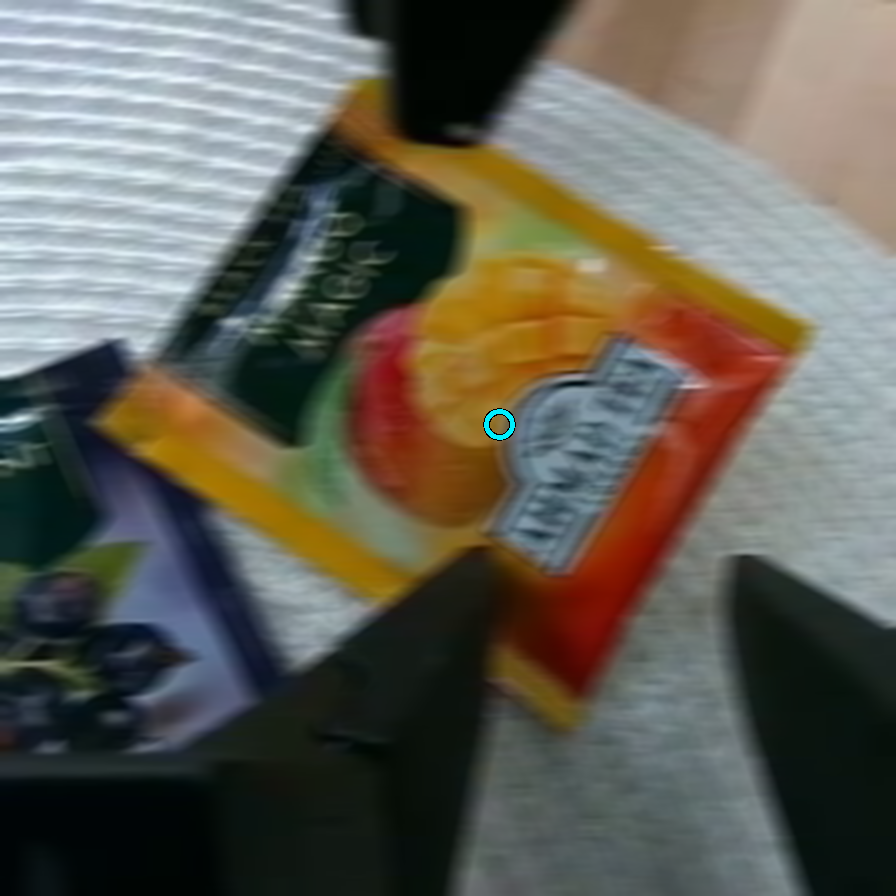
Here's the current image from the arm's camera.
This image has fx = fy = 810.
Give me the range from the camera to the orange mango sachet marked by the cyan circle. Its depth is about 10.4 centimetres.
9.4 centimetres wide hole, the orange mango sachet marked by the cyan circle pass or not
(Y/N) Y
